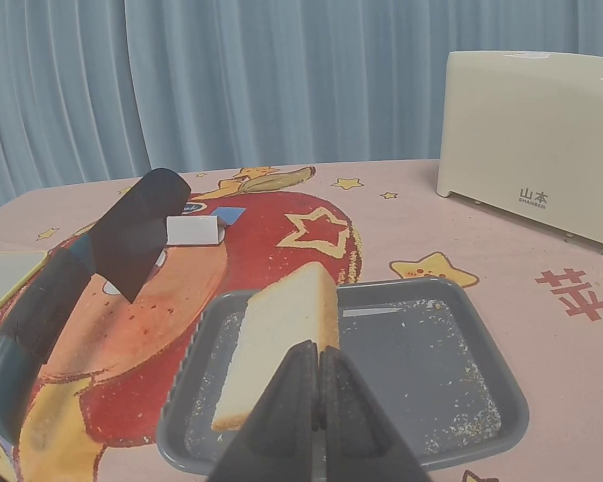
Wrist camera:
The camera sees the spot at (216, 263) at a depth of 9.2 inches.
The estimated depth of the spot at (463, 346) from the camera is 5.2 inches.
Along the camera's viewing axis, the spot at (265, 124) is 34.8 inches out.
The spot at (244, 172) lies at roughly 17.8 inches from the camera.
